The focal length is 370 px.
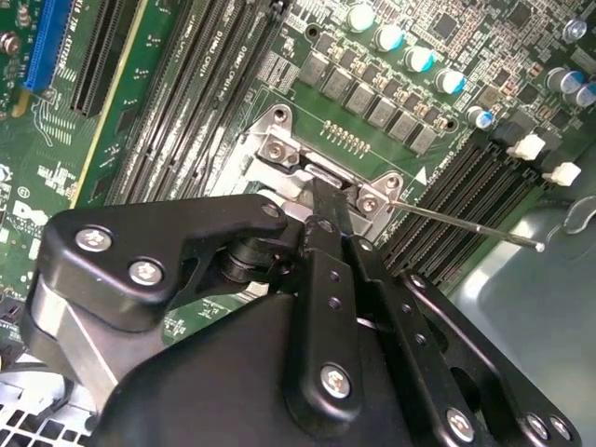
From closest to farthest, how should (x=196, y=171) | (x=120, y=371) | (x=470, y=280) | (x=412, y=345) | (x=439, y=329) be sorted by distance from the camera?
(x=120, y=371)
(x=412, y=345)
(x=439, y=329)
(x=196, y=171)
(x=470, y=280)

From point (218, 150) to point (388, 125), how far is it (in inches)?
2.81

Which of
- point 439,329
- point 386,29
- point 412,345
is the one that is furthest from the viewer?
point 386,29

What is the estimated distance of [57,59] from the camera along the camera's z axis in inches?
5.53

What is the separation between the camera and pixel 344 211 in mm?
147

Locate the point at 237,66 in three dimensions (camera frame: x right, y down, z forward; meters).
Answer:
(-0.022, -0.059, 0.140)

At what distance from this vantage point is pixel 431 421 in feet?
0.21

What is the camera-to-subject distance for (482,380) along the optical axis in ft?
0.31

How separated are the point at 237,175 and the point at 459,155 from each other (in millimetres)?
96

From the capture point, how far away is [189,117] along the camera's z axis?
5.85 inches

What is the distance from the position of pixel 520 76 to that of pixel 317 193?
9.2 centimetres

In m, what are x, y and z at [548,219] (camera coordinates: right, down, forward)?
(0.113, -0.001, 0.164)

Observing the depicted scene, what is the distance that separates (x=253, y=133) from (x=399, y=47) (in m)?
0.07

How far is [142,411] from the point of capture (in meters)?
0.05

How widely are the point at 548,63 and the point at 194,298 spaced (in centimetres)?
15.5

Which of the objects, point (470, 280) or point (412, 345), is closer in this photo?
point (412, 345)

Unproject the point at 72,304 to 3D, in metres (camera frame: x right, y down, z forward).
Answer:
(-0.041, 0.015, 0.067)

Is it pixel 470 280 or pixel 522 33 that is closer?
pixel 522 33

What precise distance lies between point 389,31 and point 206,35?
6.6cm

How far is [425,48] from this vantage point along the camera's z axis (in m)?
0.13

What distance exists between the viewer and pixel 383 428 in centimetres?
6.6

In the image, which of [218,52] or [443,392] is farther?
[218,52]

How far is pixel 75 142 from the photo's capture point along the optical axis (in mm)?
155
